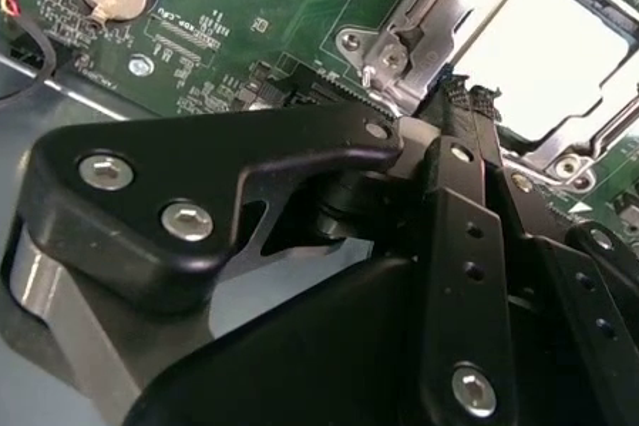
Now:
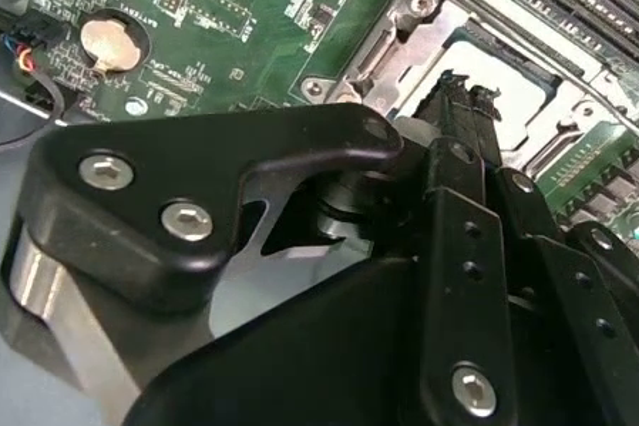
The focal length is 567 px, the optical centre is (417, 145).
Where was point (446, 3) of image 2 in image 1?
out of view
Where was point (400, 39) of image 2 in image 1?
out of view
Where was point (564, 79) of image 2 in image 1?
out of view
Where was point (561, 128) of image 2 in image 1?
out of view
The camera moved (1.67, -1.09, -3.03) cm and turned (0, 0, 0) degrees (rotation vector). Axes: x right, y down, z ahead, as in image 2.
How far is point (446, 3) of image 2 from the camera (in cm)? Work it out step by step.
Same point in image 1: out of view, so can't triangulate
Estimated depth ≈ 17.4 cm
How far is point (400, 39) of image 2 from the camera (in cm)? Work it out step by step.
Same point in image 1: out of view, so can't triangulate
Estimated depth ≈ 18.5 cm
